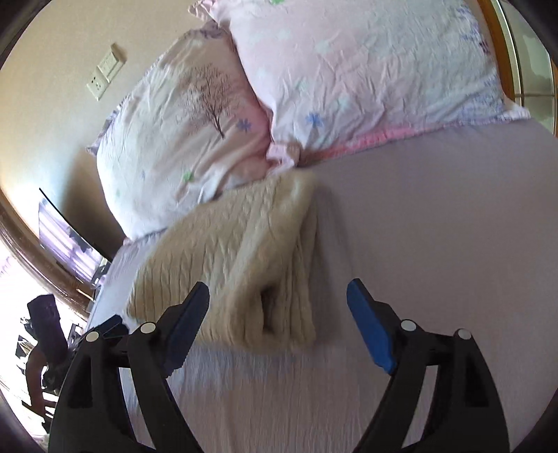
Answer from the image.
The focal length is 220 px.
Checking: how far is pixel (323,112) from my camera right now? About 24.6 cm
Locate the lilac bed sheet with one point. (436,244)
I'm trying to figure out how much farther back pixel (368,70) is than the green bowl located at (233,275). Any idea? Not in the image
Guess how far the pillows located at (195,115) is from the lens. About 30.0 cm
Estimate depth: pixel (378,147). About 26.8 cm
